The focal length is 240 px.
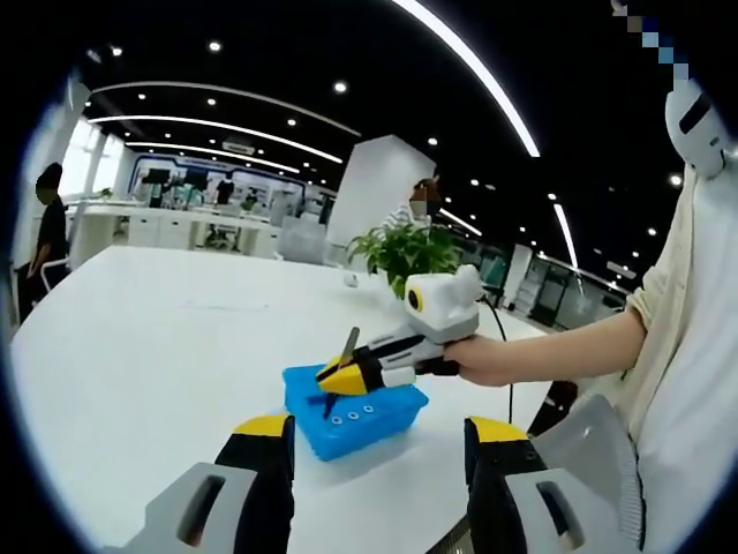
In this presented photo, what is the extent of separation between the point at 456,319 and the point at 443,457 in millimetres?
196

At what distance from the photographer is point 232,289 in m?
0.59

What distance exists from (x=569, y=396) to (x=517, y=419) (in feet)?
2.27

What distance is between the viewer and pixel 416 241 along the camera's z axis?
2.498 ft

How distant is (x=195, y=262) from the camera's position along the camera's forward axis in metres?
0.68

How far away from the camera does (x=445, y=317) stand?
23.6 centimetres

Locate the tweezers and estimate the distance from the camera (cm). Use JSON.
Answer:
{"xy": [348, 344], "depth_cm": 24.6}

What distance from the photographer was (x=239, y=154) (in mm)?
3837

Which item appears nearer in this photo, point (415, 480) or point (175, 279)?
point (415, 480)

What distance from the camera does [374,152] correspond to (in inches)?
121.12

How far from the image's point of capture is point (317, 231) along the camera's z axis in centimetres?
217.6

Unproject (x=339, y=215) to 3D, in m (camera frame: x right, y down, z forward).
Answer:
(-0.659, -1.285, 3.490)

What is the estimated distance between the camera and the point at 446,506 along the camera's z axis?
19.3 centimetres

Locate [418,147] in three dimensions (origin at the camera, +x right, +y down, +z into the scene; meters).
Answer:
(0.540, -2.376, 3.222)

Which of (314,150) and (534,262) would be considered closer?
(314,150)

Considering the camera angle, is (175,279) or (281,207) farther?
(281,207)

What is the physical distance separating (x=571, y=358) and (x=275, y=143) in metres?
5.55

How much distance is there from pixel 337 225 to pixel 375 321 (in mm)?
3105
